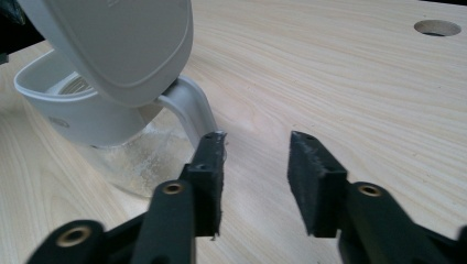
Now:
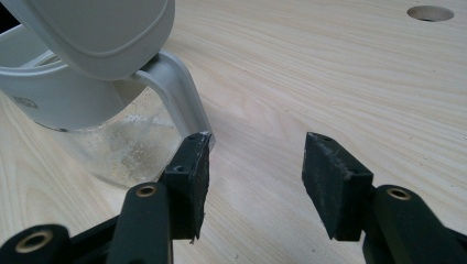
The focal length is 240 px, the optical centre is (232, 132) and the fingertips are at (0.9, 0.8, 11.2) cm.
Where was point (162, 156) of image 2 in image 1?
[176, 168]
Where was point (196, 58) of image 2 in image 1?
[208, 71]
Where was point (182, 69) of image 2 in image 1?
[198, 92]
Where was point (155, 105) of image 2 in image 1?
[172, 121]
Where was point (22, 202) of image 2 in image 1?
[47, 209]
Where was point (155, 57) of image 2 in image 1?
[175, 82]
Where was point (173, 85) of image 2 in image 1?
[190, 106]
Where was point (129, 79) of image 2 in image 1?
[152, 103]
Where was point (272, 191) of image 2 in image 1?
[280, 204]
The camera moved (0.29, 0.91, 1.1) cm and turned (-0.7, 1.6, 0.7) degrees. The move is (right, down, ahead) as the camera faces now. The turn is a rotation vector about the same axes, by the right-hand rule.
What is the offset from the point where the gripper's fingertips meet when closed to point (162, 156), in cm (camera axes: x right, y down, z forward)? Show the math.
In image 1: (176, 168)
Lens distortion: small
Without the rotation = (176, 168) rotated by (0.7, -1.6, -0.7) degrees = (169, 166)
Disparity in y = 166 - 156 = 10 px
Pixels from centre = 166 - 132 = 34 px
Depth = (focal length * move down - pixels from centre * move ahead) / disparity = (240 * 0.91 - 34 * 1.1) / 10 = (218.4 - 37.4) / 10 = 181 / 10 = 18.1 cm
Right of the camera = (x - centre x) * depth / focal length = (162 - 232) * 18.1 / 240 = -5.3 cm
Down from the camera = (y - centre y) * depth / focal length = (156 - 132) * 18.1 / 240 = 1.8 cm
Offset = (right, down, depth) - fingertips = (-5.3, 1.8, 18.1) - (0.9, 0.8, 11.2) = (-6.2, 1.0, 6.9) cm
Between the fingers? no
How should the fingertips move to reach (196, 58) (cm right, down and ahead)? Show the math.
In image 1: (208, 71)
Lens distortion: small
Without the rotation = (208, 71) rotated by (0.7, -1.6, -0.7) degrees = (200, 68)
Disparity in y = 68 - 58 = 10 px
Pixels from centre = 68 - 132 = -64 px
Depth = (focal length * move down - pixels from centre * move ahead) / disparity = (240 * 0.91 - (-64) * 1.1) / 10 = (218.4 - (-70.4)) / 10 = 288.8 / 10 = 28.9 cm
Right of the camera = (x - centre x) * depth / focal length = (196 - 232) * 28.9 / 240 = -4.3 cm
Down from the camera = (y - centre y) * depth / focal length = (58 - 132) * 28.9 / 240 = -8.9 cm
Offset = (right, down, depth) - fingertips = (-4.3, -8.9, 28.9) - (0.9, 0.8, 11.2) = (-5.2, -9.7, 17.7) cm
Between the fingers? no
